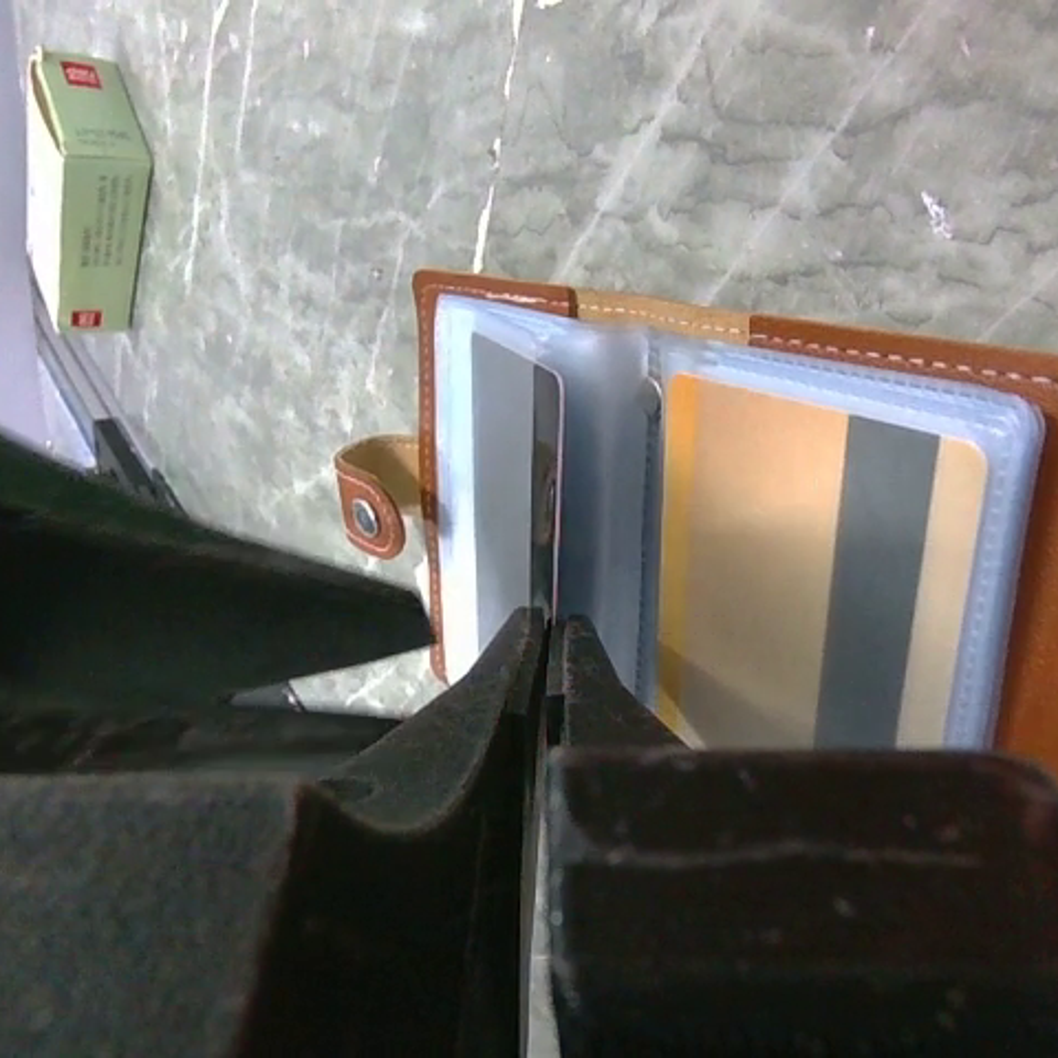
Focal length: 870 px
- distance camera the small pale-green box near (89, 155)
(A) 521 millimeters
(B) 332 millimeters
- (B)
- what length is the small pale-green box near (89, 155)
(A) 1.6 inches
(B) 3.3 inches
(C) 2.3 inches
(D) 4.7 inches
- (D)
